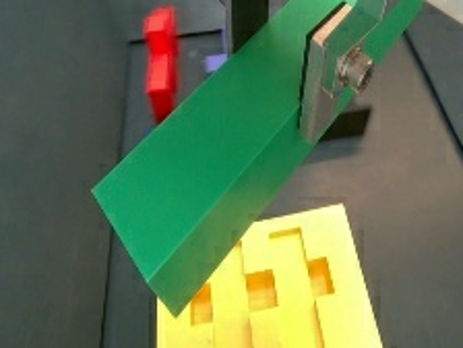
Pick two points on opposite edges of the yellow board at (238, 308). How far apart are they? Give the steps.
Actual size ≈ 22.9 cm
Edges: (158, 308), (371, 308)
Size in pixels = 371 - 158 = 213 px
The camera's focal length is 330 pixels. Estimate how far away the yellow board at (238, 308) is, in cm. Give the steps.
Distance from the camera = focal length * actual size / size in pixels = 330 * 22.9 / 213 = 35.5 cm
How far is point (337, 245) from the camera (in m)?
0.38
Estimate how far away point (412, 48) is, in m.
0.62
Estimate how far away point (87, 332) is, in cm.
36.7
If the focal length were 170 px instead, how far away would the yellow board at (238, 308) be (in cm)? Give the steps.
Distance from the camera = focal length * actual size / size in pixels = 170 * 22.9 / 213 = 18.3 cm
